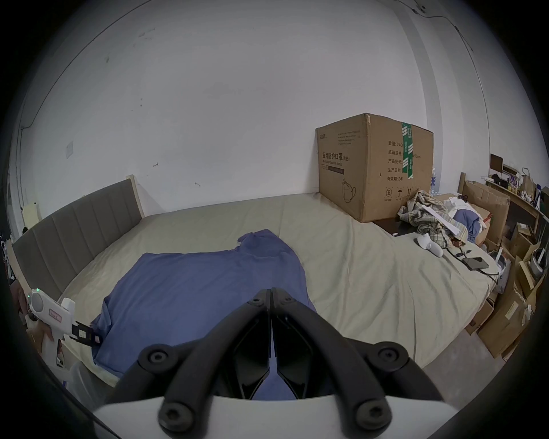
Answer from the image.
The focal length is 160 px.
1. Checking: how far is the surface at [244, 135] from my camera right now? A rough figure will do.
1024 mm
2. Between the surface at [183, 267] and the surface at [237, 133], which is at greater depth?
the surface at [237, 133]
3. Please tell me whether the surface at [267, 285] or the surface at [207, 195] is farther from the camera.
the surface at [207, 195]
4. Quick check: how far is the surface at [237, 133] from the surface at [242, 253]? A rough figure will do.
868 mm
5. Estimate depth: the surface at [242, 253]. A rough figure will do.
550 mm
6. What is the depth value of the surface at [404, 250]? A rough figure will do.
461 mm
